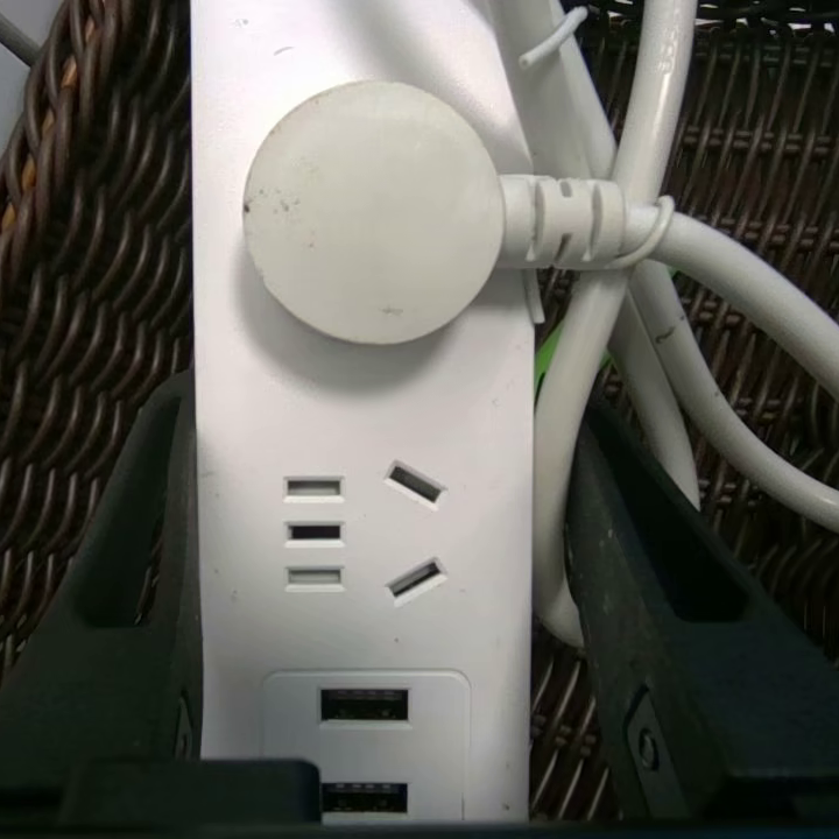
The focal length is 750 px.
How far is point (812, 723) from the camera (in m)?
0.072
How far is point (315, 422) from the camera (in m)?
0.114
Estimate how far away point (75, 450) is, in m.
0.171
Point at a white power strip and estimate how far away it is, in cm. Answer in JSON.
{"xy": [362, 441], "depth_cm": 11.4}
